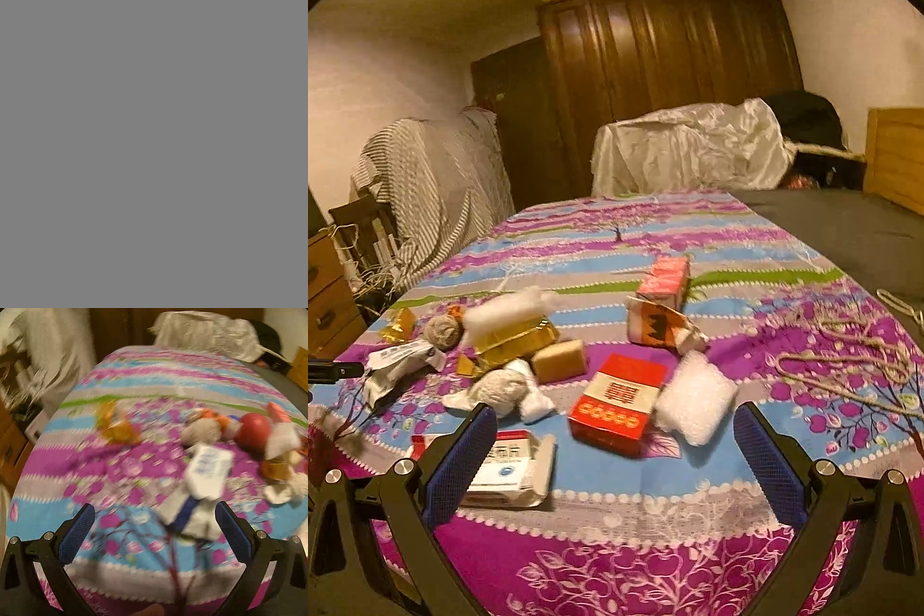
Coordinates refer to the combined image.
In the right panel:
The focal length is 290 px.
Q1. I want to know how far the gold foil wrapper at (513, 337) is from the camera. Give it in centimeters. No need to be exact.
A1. 29

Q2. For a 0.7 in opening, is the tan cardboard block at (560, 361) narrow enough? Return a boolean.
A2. false

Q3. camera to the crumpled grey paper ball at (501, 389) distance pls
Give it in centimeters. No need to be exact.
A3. 24

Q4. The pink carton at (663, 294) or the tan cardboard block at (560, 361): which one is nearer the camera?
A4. tan cardboard block

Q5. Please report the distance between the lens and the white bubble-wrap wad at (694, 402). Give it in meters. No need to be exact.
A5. 0.22

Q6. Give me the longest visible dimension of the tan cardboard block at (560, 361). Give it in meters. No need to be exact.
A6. 0.05

